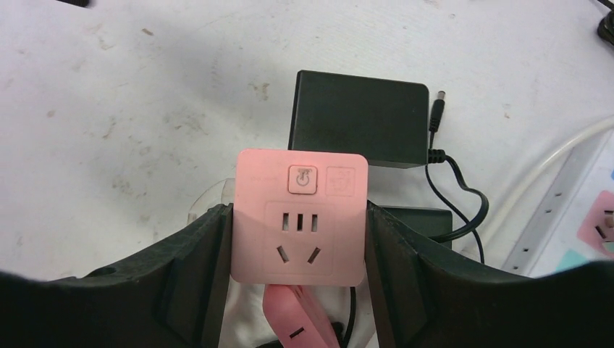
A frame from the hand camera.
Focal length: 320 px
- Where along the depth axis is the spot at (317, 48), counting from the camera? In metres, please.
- Estimated at 0.258 m.
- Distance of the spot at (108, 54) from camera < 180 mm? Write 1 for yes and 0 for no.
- 0
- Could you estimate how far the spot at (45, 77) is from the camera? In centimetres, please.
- I'd say 28.1 cm.
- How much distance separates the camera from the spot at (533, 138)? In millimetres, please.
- The camera is 223 mm from the spot at (533, 138).
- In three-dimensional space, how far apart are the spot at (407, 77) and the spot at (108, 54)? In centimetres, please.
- Best guess: 26.0 cm.
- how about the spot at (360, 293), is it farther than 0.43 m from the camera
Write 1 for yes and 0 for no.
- 0
